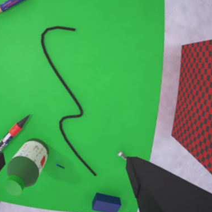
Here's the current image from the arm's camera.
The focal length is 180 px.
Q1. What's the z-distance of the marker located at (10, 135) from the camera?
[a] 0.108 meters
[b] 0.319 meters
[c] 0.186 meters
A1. [b] 0.319 meters

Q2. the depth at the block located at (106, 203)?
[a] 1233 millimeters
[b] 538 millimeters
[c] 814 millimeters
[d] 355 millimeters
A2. [d] 355 millimeters

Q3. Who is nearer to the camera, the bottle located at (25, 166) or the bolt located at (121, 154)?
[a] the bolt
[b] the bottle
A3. [b] the bottle

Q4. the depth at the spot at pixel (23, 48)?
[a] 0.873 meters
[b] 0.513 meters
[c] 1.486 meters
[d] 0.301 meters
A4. [d] 0.301 meters

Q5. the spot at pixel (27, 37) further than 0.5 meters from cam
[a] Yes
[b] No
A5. [b] No

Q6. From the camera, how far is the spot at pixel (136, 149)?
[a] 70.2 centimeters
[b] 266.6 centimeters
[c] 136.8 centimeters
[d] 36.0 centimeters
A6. [d] 36.0 centimeters

